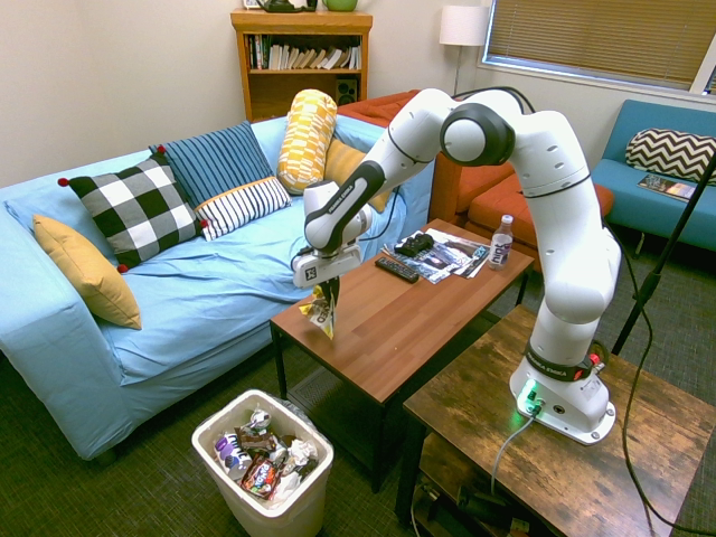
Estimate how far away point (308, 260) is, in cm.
112.2
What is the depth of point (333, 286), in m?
1.206
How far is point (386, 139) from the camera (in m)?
0.870
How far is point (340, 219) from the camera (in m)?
0.942
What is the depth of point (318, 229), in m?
0.973
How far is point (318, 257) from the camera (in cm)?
113.7
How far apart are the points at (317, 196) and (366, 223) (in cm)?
13.5
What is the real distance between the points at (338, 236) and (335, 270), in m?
0.225
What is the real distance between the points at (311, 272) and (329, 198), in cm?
19.9
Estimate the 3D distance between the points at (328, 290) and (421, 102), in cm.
56.0
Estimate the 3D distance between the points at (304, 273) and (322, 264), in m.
0.056
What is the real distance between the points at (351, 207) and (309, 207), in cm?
19.6
